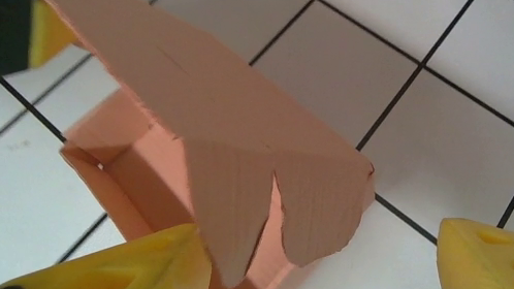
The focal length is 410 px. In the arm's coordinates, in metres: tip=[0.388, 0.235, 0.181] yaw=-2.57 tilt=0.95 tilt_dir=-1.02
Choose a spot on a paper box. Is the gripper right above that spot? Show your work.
Paper box: at (200, 141)
Where the gripper would land: (312, 283)
Gap right in the image ≈ -0.027 m
Gap up in the image ≈ 0.020 m
Image right, in the arm's axes = (cos(yaw), sin(yaw)) = (cos(-2.57), sin(-2.57)) = (-0.841, -0.541)
Image up, in the arm's axes = (-sin(yaw), cos(yaw)) = (0.541, -0.841)
Move = gap right × image right + gap up × image up = -0.027 × (-0.841, -0.541) + 0.020 × (0.541, -0.841) = (0.034, -0.002) m
New position = tip + move = (0.388, 0.235) + (0.034, -0.002) = (0.422, 0.233) m
Distance to move = √(0.034² + (-0.002)²) = 0.034 m
Lined up (within 0.02 m)? 0.034 ≥ 0.02, so no
